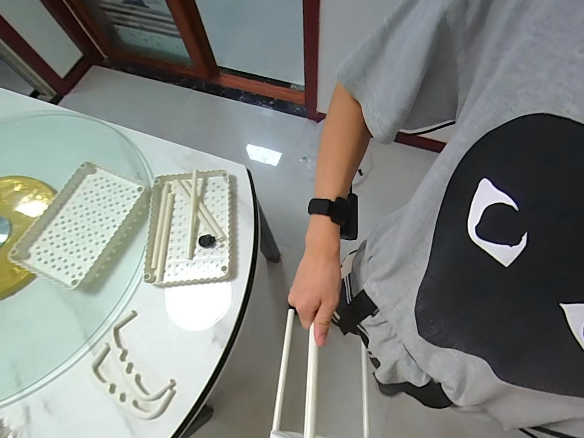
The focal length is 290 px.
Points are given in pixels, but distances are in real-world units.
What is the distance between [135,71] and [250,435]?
2.34m

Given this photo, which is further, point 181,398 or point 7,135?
point 7,135

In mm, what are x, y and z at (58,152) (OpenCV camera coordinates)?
(-685, -196, 883)

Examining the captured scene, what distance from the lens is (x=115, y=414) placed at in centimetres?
61.9

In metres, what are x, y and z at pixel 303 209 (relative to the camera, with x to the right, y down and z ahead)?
(0.066, -0.051, 1.654)

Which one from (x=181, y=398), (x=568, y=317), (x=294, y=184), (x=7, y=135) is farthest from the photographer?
(x=294, y=184)

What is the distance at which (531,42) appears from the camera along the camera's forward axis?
0.609ft

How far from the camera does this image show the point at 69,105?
212.0cm

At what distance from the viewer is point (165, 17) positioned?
164.7 cm

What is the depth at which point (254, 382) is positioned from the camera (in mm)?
1371

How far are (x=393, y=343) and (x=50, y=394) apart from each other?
71.7cm

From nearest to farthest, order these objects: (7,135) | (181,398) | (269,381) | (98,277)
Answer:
(181,398), (98,277), (7,135), (269,381)

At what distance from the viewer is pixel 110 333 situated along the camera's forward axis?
66.1 centimetres

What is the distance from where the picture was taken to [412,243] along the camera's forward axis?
33.0 cm

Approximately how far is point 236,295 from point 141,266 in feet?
0.76

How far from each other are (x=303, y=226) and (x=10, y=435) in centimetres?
124.9

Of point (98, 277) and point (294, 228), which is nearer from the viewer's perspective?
point (98, 277)

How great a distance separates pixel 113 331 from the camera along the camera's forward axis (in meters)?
0.66

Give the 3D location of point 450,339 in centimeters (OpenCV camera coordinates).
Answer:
(17.8, 13.5, 32.3)

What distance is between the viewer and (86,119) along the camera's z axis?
2.893 ft

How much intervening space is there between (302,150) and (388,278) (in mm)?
1406

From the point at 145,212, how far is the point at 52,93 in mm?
1971
